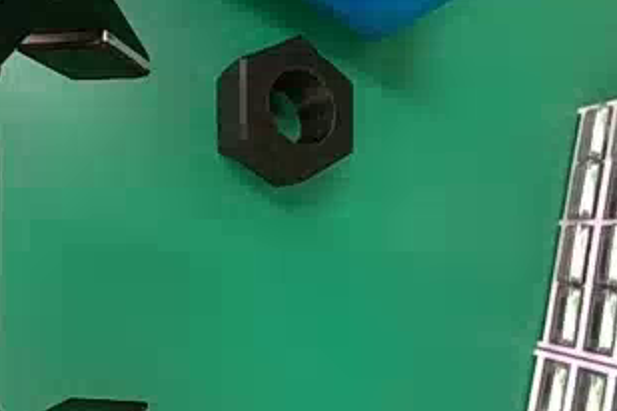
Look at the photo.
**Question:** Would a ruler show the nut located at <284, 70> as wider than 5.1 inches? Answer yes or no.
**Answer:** No.

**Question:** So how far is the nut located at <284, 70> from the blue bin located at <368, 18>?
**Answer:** Around 0.111 meters.

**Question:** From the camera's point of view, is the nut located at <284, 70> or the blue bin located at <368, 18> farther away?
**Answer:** The blue bin.

